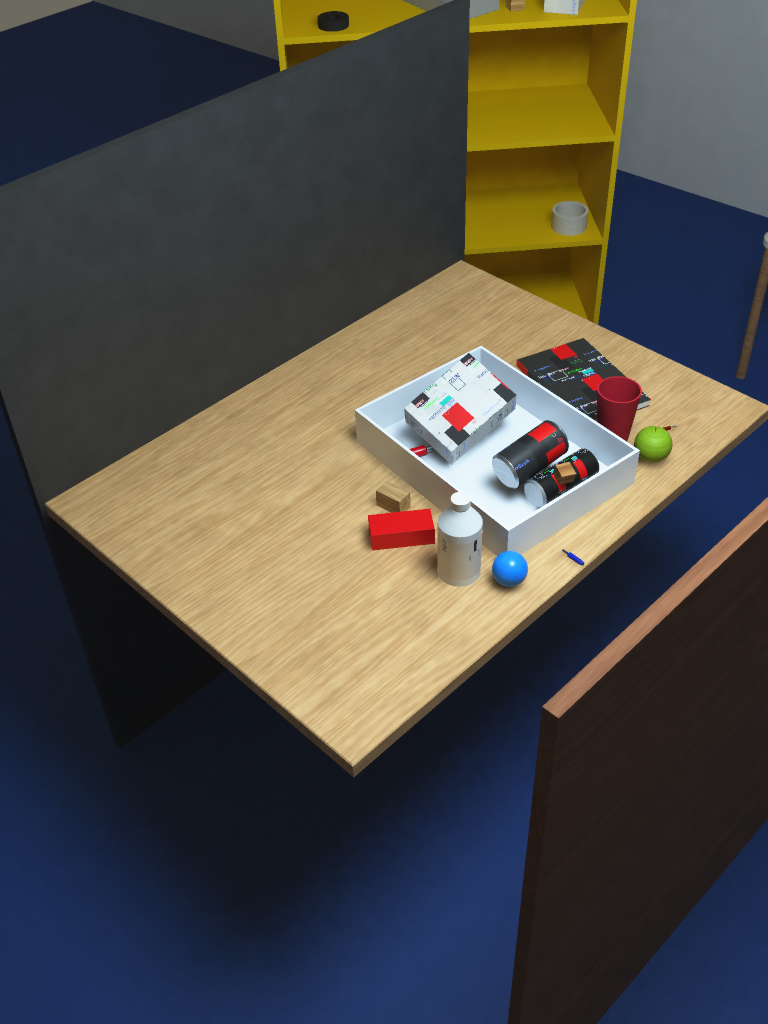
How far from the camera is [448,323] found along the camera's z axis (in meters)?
2.308

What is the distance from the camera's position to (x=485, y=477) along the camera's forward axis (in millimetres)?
1957

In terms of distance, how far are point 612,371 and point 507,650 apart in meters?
0.765

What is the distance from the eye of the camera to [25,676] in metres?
2.596

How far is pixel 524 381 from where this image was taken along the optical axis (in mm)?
2051

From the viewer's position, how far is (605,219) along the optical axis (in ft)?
9.187

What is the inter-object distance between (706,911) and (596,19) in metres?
1.877

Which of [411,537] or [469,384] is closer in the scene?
[411,537]

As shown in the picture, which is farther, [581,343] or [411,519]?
[581,343]

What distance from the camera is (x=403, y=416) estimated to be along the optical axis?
6.818ft

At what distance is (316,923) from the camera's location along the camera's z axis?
2.139 meters

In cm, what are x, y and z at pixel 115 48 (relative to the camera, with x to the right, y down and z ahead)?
(-128.0, -221.0, 533.9)

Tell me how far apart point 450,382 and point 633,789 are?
0.843 metres

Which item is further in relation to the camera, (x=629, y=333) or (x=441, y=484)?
(x=629, y=333)

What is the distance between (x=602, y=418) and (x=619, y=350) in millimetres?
313

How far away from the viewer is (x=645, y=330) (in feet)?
11.554

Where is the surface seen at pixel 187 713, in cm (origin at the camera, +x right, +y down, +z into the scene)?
(-44.0, 45.1, 250.6)
